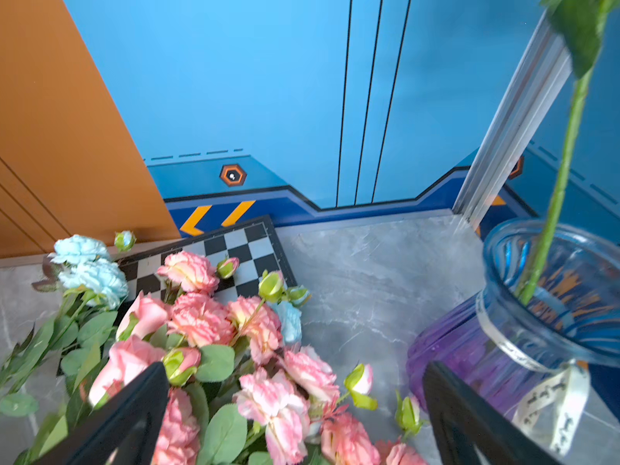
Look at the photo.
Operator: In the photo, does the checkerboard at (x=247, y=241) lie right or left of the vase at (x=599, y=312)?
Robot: Left
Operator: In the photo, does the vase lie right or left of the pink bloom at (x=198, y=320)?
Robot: Right
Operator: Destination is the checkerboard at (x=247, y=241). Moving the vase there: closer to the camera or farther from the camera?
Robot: Farther
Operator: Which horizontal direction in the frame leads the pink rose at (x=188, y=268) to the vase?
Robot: Right
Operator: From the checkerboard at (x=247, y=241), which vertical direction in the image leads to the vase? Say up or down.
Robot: Down
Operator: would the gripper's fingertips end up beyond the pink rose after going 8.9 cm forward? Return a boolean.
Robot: False
